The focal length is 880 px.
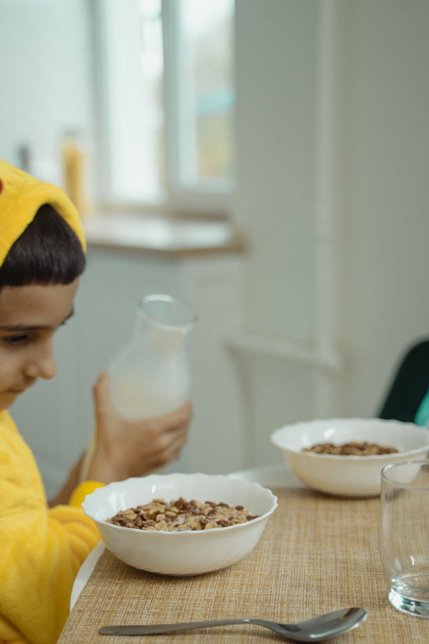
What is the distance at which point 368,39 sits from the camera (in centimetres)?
198

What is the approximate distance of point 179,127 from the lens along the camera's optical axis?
2.94 metres

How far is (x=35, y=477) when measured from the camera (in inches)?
42.6

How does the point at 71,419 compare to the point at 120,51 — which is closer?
the point at 71,419

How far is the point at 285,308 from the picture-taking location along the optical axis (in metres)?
2.35

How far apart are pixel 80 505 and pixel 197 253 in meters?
1.32

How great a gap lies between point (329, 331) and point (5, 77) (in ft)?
5.55

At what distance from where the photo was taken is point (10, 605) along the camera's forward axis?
88 cm

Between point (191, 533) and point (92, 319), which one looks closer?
point (191, 533)

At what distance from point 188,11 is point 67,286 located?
2.01m

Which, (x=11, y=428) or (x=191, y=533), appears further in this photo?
(x=11, y=428)

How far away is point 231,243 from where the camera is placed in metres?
2.39

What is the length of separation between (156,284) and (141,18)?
1.20 meters

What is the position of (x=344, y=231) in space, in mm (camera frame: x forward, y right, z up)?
(2112, 313, 216)

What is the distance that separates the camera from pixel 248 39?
2325 mm

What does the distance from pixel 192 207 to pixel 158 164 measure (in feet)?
1.03

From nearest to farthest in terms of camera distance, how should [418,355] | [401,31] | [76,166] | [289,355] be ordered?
[418,355], [401,31], [289,355], [76,166]

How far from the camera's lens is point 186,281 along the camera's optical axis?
2.30m

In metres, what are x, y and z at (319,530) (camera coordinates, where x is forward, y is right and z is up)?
(0.91, 0.11, -0.22)

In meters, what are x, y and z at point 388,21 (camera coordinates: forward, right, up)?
(1.92, 0.38, 0.66)

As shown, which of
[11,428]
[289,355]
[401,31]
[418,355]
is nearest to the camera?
[11,428]

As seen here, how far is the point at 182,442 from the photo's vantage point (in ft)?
3.89

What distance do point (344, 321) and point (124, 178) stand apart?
56.0 inches
